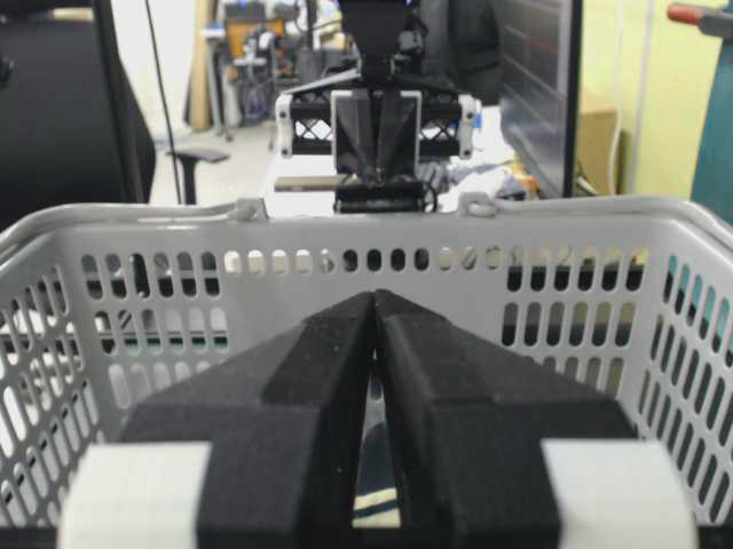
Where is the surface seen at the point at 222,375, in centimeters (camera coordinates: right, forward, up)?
(-1.8, 9.7, -1.2)

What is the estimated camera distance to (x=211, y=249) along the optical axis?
0.400m

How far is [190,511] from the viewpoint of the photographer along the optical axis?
72 millimetres

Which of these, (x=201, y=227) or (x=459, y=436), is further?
(x=201, y=227)

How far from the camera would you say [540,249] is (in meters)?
0.394

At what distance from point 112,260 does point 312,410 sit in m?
0.325

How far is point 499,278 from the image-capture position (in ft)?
1.318

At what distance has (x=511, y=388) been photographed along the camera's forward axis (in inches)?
3.61

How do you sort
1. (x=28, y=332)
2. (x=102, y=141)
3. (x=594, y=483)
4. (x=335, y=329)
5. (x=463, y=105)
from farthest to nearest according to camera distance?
1. (x=102, y=141)
2. (x=463, y=105)
3. (x=28, y=332)
4. (x=335, y=329)
5. (x=594, y=483)

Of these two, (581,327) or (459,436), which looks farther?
(581,327)

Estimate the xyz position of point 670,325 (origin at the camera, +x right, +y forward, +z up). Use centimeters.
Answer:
(15.4, 37.1, -2.0)

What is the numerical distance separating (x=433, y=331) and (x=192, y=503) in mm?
56

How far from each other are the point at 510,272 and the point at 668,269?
0.080m

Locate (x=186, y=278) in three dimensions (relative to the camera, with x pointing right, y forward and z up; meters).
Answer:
(-0.092, 0.388, 0.004)

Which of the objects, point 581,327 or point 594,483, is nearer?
point 594,483

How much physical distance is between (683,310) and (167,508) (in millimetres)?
342

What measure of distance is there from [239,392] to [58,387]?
30.5 centimetres

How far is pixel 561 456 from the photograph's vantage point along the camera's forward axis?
7.8cm

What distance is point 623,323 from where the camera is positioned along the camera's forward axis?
0.380 m

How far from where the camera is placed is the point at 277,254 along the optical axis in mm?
385

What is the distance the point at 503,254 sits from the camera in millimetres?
398

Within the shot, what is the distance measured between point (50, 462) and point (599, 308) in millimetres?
273

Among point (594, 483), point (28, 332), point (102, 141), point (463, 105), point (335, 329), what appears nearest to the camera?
point (594, 483)
